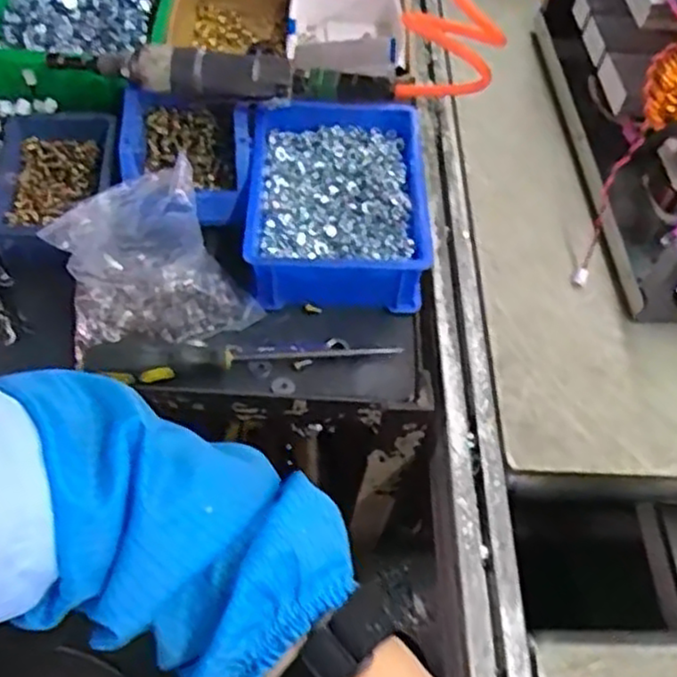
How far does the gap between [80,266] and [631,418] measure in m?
0.445

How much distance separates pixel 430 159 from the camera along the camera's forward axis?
2.436 ft

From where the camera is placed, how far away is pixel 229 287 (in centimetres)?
58.7

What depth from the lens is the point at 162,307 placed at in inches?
21.96

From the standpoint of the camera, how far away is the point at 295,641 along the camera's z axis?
0.985ft

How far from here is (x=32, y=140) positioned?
63.8 cm

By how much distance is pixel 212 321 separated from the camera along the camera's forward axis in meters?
0.571

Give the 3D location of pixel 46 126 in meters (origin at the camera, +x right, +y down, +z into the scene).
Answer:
(-0.263, -0.191, 0.641)

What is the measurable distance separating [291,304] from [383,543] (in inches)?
15.29

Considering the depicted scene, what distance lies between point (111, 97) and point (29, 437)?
500mm

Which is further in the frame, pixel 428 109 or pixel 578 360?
pixel 428 109

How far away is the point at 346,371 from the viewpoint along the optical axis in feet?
1.849

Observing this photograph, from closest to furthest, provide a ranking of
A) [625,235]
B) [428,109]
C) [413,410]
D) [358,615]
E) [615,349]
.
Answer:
1. [358,615]
2. [413,410]
3. [615,349]
4. [625,235]
5. [428,109]

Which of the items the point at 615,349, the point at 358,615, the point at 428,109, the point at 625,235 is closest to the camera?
the point at 358,615

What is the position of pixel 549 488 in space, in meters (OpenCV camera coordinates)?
(0.164, 0.117, 0.553)

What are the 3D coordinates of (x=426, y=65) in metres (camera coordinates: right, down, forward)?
(0.101, -0.315, 0.821)

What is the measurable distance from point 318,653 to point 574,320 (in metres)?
0.418

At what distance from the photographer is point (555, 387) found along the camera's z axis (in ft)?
1.897

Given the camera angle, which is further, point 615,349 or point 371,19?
point 371,19

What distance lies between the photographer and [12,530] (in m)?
0.267

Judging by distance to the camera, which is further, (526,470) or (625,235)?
(625,235)

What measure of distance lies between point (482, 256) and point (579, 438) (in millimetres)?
193

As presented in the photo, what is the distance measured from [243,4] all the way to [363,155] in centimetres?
31.6
